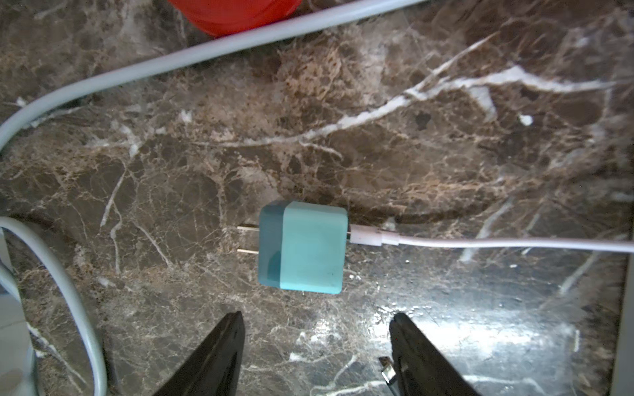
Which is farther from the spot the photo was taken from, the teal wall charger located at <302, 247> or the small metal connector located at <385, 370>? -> The small metal connector
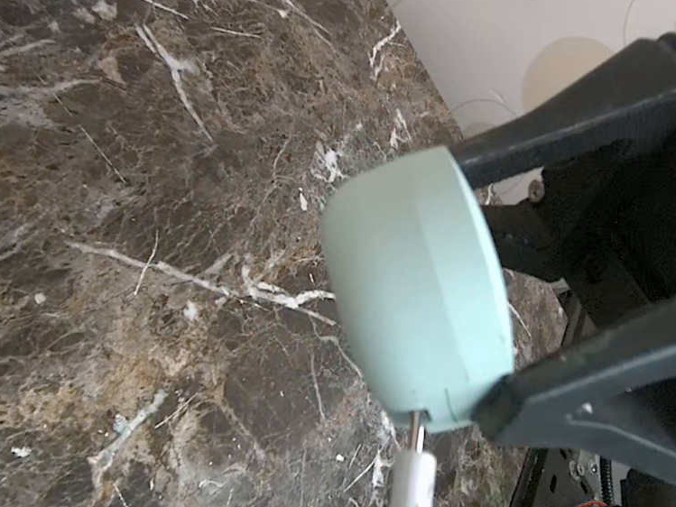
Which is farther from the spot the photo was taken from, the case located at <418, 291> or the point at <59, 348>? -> The point at <59, 348>
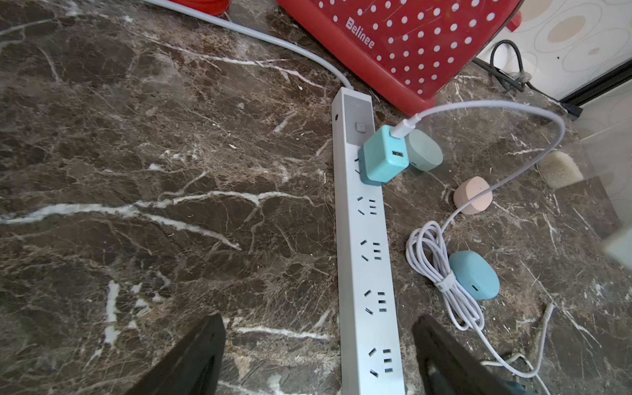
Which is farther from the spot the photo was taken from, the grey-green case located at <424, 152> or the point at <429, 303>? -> The grey-green case located at <424, 152>
